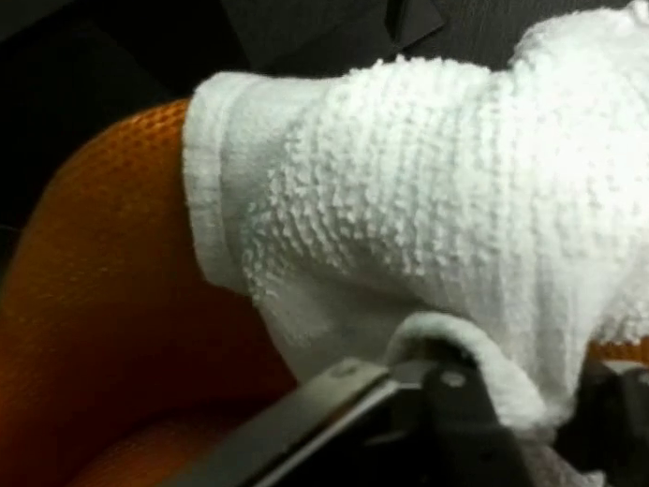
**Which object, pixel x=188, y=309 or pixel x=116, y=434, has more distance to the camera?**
When pixel x=188, y=309 and pixel x=116, y=434 are compared by camera distance, the farther is pixel x=116, y=434.

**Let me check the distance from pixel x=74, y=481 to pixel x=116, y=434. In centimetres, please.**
Measured point to point, pixel x=74, y=481 and pixel x=116, y=434 are 7.4cm apart.

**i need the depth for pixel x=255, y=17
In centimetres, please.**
The distance between the lens and pixel x=255, y=17 is 102.4cm.

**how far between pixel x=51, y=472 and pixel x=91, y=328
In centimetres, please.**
Pixel x=91, y=328 lies at a distance from pixel x=51, y=472 of about 22.2cm.

